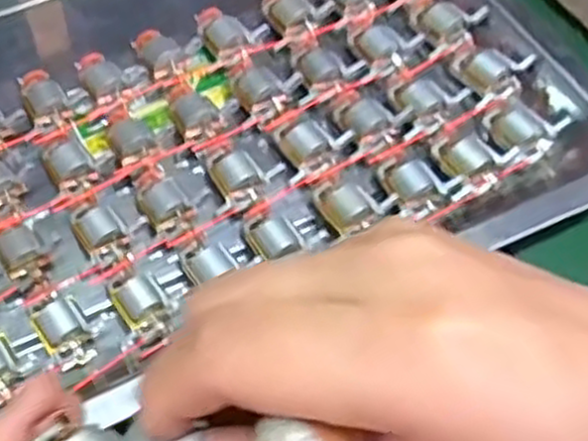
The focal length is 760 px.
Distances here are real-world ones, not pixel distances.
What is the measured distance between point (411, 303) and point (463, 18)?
266 millimetres

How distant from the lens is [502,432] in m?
0.145

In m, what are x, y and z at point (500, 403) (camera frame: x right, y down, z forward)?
(0.034, 0.032, 0.144)

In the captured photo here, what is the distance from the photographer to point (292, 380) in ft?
0.474

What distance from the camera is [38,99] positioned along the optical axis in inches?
12.60

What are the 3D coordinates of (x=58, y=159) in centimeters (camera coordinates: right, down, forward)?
(-10.0, -2.6, 30.7)

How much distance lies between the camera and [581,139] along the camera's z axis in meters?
0.356

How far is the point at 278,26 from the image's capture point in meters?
0.367

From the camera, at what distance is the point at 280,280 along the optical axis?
158 millimetres

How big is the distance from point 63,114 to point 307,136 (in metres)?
0.106

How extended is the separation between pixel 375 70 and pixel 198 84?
80 millimetres

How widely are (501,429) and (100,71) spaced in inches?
9.67

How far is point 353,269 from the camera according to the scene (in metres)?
0.155

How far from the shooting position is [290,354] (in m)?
0.145

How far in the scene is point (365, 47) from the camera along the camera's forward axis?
1.202ft

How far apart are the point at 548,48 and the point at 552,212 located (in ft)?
0.282

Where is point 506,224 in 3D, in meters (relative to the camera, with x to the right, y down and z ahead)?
(0.078, 0.001, 0.321)
